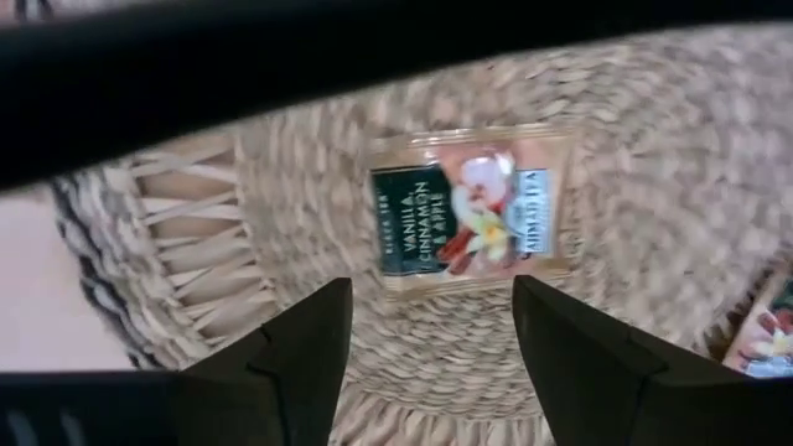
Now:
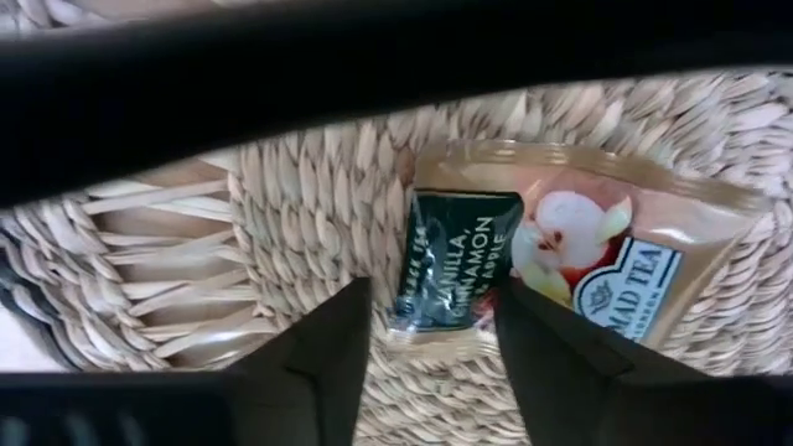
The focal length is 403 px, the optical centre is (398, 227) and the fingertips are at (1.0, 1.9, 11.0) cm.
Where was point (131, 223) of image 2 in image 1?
[174, 228]
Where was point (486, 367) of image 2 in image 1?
[432, 307]
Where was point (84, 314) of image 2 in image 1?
[143, 301]
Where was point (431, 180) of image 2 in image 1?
[379, 163]
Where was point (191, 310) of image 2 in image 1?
[216, 289]
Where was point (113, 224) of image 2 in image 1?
[161, 231]
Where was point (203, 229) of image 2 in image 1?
[222, 227]
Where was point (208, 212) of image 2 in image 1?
[224, 214]
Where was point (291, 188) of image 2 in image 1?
[277, 193]
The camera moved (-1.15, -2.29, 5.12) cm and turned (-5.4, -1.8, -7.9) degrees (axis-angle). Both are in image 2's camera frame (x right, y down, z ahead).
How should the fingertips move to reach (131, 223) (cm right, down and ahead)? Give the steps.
Match in image 1: (174, 228)
Lens distortion: small
With the camera's turn undone = (174, 228) rotated by (5.4, 1.8, 7.9) degrees = (193, 161)
Shift in x = 193 - 131 = 62 px
Pixels from centre = 193 - 398 = -205 px
Depth = (focal length · move right - pixels from centre · move ahead) / shift = (403 · (-1.15) - (-205) · 5.12) / 62 = (-463.45 - (-1049.6)) / 62 = 586.15 / 62 = 9.5 cm
Right of the camera = (x - centre x) · depth / focal length = (131 - 398) · 9.5 / 403 = -6.3 cm
Down from the camera = (y - centre y) · depth / focal length = (223 - 227) · 9.5 / 403 = -0.1 cm
From the fingertips = (right, down, depth) - fingertips = (-6.3, -0.1, 9.5) - (1.0, 1.9, 11.0) = (-7.3, -2.0, -1.5) cm
Between the fingers? no
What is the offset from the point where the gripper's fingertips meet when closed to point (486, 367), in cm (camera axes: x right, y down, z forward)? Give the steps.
Match in image 1: (432, 307)
Lens distortion: small
With the camera's turn undone = (432, 307) rotated by (5.4, 1.8, 7.9) degrees = (436, 273)
Shift in y = 273 - 367 = -94 px
Pixels from centre = 273 - 227 = 46 px
Depth = (focal length · move down - pixels from centre · move ahead) / shift = (403 · (-2.29) - 46 · 5.12) / (-94) = (-922.87 - 235.52) / (-94) = -1158.39 / (-94) = 12.3 cm
Right of the camera = (x - centre x) · depth / focal length = (486 - 398) · 12.3 / 403 = 2.7 cm
Down from the camera = (y - centre y) · depth / focal length = (367 - 227) · 12.3 / 403 = 4.3 cm
From the fingertips = (right, down, depth) - fingertips = (2.7, 4.3, 12.3) - (1.0, 1.9, 11.0) = (1.7, 2.4, 1.3) cm
Between the fingers? no
